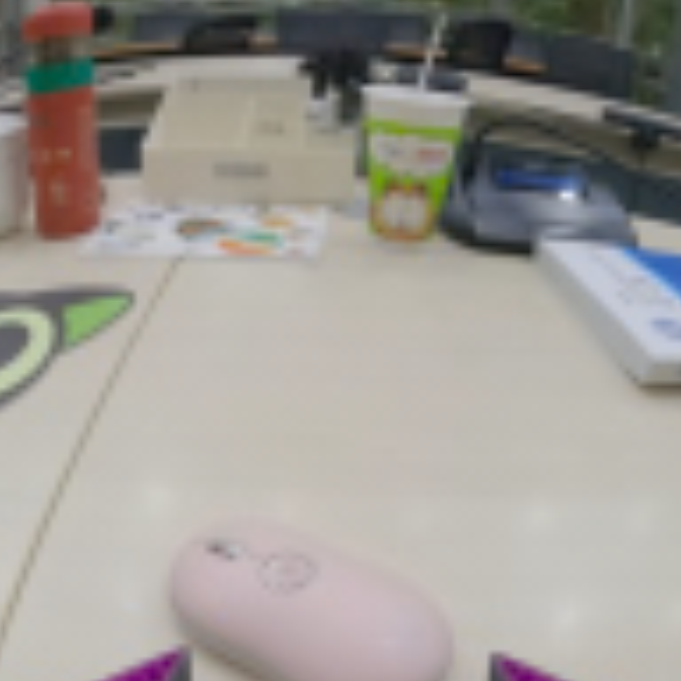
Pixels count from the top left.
Operator: closest to cam between the point at x=10, y=39 and the point at x=634, y=60?
Robot: The point at x=634, y=60 is closest.
Operator: What's the depth to the point at x=379, y=159?
Robot: The depth is 49.1cm.
Operator: Would you say the point at x=223, y=535 sits under 9cm away from the camera? (Y/N)
Robot: N
Operator: How far is the point at x=202, y=3 from the point at x=634, y=60?
Robot: Around 337.5cm, point to point.
Operator: camera to the point at x=180, y=358 distance pls
Robot: 36.4cm, roughly.
